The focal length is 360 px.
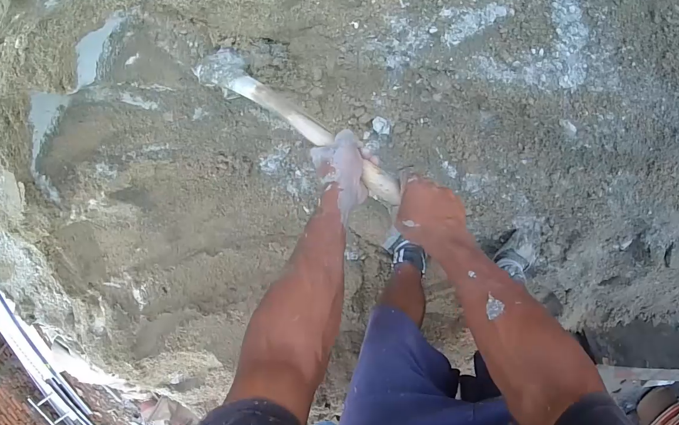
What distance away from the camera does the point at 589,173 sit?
0.607m

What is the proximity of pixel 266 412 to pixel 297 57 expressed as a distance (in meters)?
0.697

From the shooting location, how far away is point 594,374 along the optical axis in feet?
0.714

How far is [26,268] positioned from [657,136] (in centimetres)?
152.3

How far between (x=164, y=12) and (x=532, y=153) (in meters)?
0.816

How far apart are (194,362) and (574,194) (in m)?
0.987

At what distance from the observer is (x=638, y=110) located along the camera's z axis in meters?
0.489

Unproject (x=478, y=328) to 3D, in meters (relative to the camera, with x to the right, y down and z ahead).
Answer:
(0.134, 0.110, 0.316)

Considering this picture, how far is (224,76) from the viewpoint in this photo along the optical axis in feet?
2.141

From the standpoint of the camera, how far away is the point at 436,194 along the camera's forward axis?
0.443 meters

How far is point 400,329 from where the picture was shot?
2.046 feet

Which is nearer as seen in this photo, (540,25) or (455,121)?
(540,25)

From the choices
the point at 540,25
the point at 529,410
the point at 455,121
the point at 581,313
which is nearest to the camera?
the point at 529,410

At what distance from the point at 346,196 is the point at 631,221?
71.4cm

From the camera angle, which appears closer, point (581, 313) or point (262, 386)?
point (262, 386)

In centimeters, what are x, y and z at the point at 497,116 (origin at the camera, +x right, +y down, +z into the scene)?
(33.7, -20.9, 70.4)

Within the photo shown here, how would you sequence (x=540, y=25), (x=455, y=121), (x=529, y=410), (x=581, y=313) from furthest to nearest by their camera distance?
1. (x=581, y=313)
2. (x=455, y=121)
3. (x=540, y=25)
4. (x=529, y=410)

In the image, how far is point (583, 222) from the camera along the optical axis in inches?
26.19

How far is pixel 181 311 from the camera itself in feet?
2.656

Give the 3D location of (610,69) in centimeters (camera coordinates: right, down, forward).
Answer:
(52.4, -29.1, 51.7)

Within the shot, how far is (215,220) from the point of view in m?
0.937

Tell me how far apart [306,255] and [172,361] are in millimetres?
640
